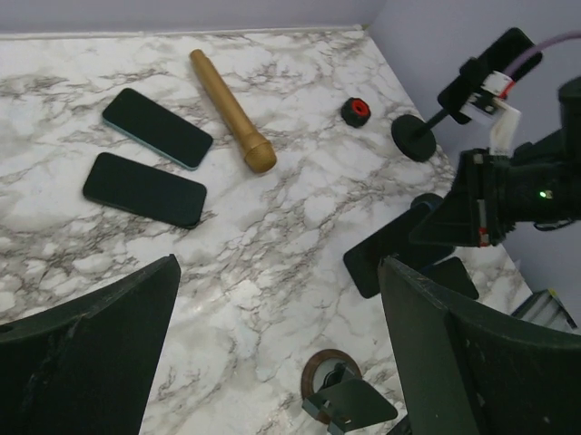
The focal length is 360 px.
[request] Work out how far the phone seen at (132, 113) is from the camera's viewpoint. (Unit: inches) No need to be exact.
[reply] About 20 inches from the camera.
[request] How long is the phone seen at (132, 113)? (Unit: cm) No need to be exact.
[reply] around 15 centimeters
